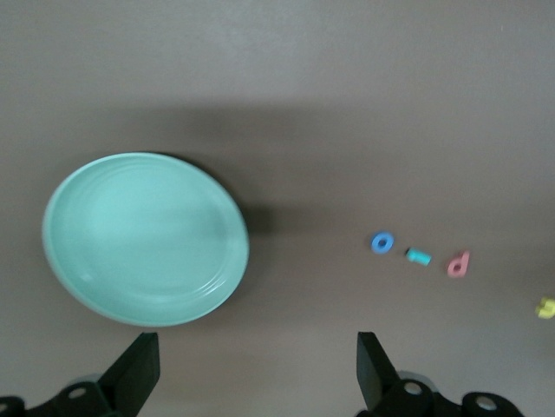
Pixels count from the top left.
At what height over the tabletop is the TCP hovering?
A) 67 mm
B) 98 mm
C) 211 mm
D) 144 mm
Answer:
C) 211 mm
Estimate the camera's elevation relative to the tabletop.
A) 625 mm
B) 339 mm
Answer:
B) 339 mm
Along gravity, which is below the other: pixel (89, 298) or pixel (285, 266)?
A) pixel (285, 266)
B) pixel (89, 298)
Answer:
A) pixel (285, 266)
